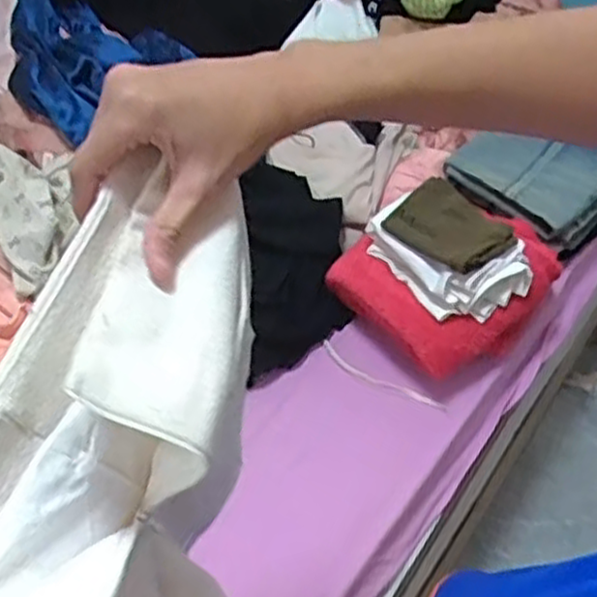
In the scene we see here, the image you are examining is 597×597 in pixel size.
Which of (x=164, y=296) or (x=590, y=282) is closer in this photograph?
(x=164, y=296)

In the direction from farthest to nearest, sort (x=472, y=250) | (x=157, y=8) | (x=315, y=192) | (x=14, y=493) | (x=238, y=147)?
(x=157, y=8) → (x=315, y=192) → (x=472, y=250) → (x=238, y=147) → (x=14, y=493)

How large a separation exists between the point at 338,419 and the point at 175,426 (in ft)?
2.60

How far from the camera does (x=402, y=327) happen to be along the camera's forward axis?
0.98 metres

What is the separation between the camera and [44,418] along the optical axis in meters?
0.36

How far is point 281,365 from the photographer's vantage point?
1.07 m

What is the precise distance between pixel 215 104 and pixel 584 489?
1284 millimetres

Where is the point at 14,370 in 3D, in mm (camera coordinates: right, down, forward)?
(-126, 32, 349)

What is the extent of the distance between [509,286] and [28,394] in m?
0.74

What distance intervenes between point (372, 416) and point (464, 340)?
19.7 cm

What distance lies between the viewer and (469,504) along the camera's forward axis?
43.36 inches

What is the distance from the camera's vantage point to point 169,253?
1.256ft

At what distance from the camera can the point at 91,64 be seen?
3.766 ft

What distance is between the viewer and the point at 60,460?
365 millimetres

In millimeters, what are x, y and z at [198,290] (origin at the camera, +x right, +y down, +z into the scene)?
(-50, -4, 387)

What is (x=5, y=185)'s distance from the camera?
115.2 cm

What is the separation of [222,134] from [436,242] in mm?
621

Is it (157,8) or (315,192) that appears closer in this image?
(315,192)

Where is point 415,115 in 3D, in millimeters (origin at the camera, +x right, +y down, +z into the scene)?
(62, -97, 400)

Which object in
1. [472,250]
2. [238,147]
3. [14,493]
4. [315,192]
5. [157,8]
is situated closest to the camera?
[14,493]

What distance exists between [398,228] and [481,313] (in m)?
0.15

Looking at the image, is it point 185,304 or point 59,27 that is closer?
point 185,304

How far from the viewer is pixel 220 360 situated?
1.229 ft
